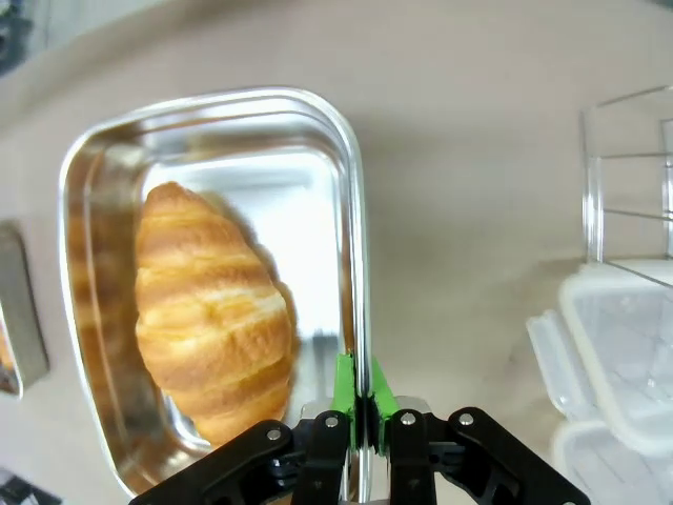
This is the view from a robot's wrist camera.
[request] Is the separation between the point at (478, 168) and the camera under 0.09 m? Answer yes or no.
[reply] no
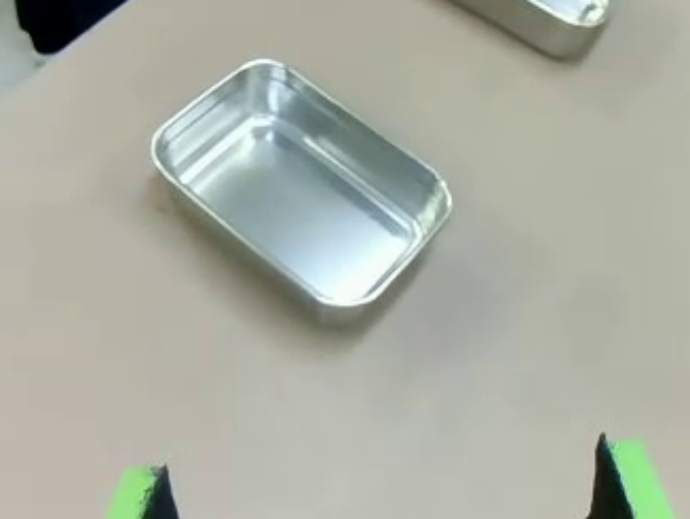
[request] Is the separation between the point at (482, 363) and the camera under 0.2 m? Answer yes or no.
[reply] no
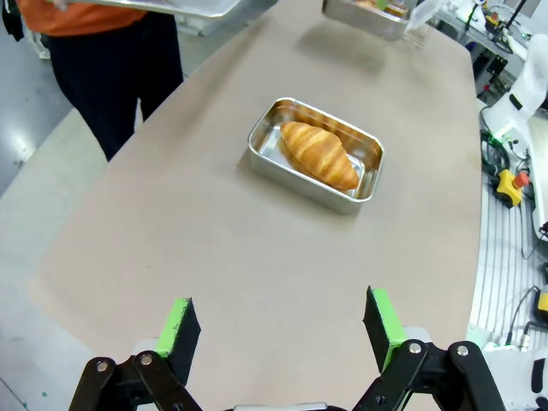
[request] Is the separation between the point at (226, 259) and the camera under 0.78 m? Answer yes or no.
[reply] yes
